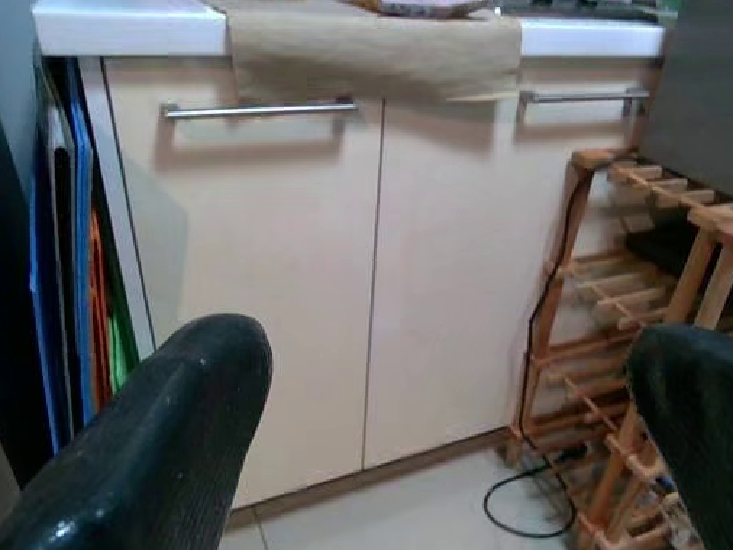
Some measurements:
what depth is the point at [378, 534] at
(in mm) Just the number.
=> 955
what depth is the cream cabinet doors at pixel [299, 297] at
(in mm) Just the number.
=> 752
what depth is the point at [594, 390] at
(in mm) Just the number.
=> 947
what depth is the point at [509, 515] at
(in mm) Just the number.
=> 995
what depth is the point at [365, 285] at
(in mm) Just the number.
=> 786
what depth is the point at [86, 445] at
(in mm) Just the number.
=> 65
